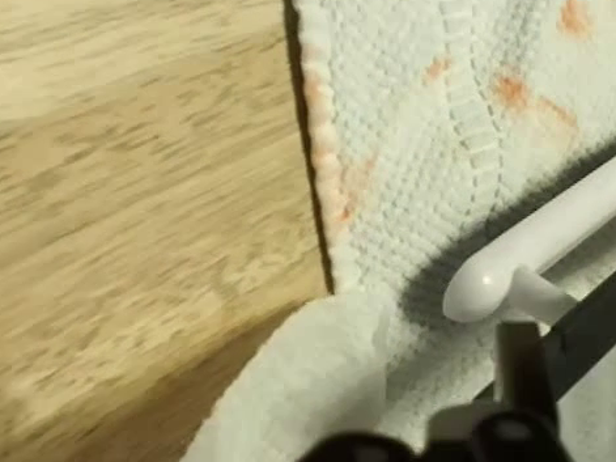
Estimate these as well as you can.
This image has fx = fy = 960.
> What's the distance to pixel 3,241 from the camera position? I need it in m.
~0.22 m
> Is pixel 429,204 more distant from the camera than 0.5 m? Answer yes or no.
no
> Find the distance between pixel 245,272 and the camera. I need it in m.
~0.26 m
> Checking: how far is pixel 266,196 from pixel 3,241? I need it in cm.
~7 cm
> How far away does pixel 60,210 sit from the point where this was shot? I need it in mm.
~226 mm
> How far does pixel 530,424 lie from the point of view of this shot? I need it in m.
~0.12 m
